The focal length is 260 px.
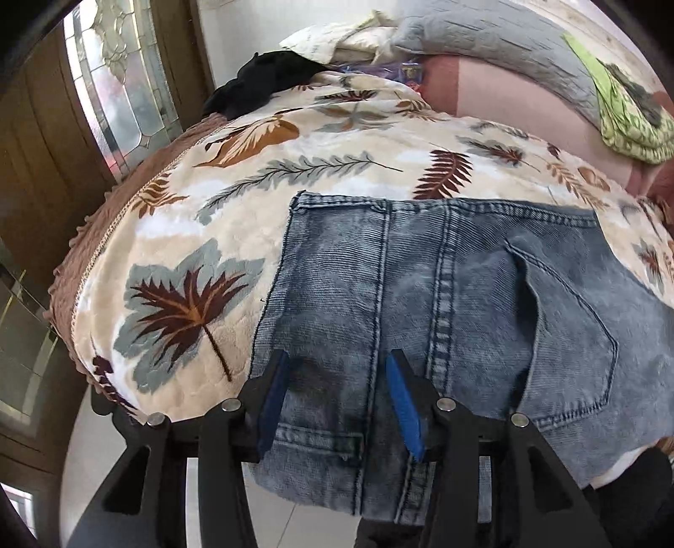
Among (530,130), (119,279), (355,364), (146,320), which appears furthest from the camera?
(530,130)

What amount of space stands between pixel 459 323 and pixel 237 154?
34.6 cm

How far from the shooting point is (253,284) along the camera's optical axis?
18.0cm

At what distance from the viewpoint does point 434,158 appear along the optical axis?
0.296 meters

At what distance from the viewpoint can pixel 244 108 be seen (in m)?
0.456

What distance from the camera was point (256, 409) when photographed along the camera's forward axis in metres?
0.074

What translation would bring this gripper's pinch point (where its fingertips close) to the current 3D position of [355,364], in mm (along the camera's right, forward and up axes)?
(10, -8, -1)

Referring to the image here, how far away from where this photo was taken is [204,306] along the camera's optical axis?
6.81 inches

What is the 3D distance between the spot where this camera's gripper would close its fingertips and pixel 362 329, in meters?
0.020

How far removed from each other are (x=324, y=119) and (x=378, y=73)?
0.321 meters

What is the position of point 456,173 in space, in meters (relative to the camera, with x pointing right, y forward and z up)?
(0.152, 0.277, 0.148)

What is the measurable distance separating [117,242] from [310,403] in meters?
0.284

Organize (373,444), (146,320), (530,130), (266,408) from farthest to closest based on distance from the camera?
(530,130)
(146,320)
(373,444)
(266,408)

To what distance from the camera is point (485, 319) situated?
0.116 metres

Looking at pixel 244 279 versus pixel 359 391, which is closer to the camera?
pixel 359 391

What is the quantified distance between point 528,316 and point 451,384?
0.058 meters

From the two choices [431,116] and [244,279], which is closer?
[244,279]

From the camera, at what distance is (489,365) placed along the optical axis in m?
0.106

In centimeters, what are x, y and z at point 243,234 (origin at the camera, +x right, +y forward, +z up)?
(-8.0, 21.2, 4.8)

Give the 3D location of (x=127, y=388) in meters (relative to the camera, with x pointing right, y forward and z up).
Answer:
(-0.174, 0.153, -0.082)

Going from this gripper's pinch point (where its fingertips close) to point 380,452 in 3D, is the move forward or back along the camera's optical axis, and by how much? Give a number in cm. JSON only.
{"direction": "back", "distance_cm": 3.4}

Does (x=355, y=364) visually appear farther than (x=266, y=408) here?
Yes

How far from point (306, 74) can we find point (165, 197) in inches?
21.12

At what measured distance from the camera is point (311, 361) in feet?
0.411

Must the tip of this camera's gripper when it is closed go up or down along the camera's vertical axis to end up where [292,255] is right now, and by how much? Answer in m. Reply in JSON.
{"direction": "up", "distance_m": 0.057}

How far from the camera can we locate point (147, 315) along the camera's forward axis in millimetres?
173

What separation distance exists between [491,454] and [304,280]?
13.2cm
